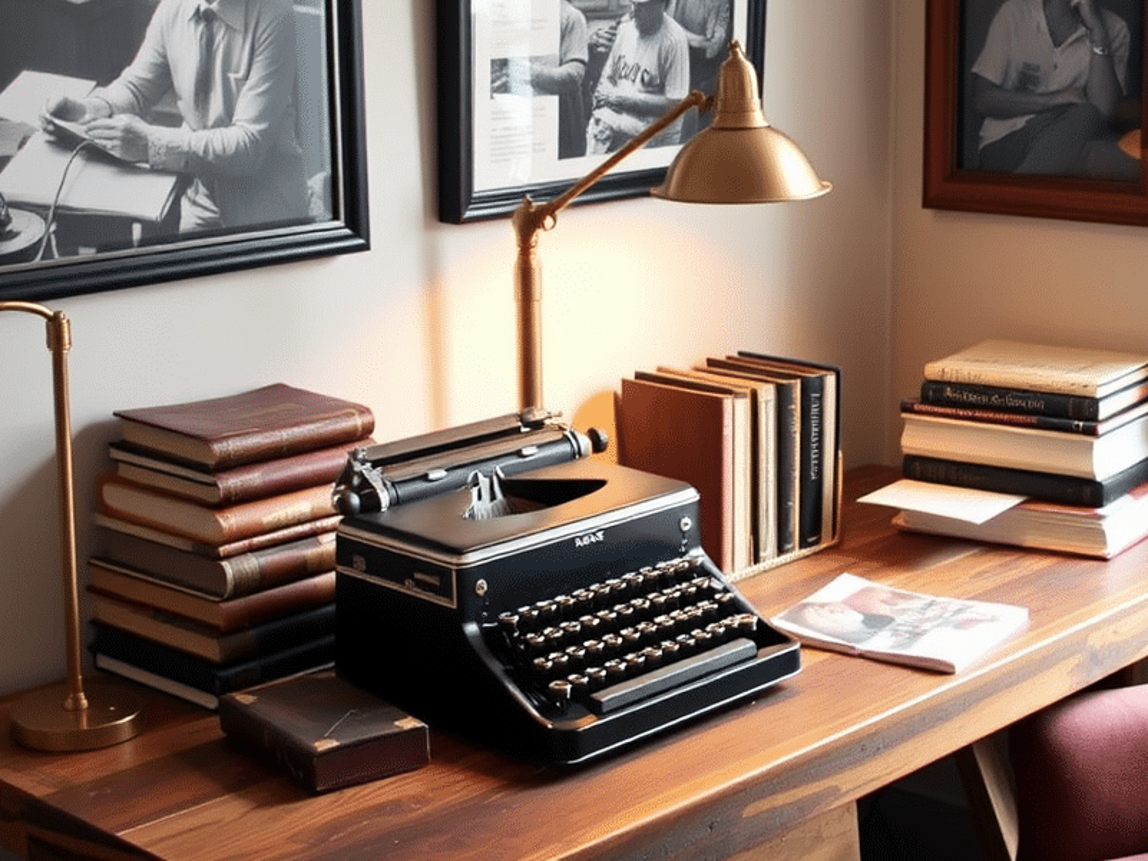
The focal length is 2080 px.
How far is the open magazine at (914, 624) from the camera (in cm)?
253.3
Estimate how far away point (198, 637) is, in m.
2.301
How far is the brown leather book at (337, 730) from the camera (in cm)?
209.8
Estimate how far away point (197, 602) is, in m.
2.291
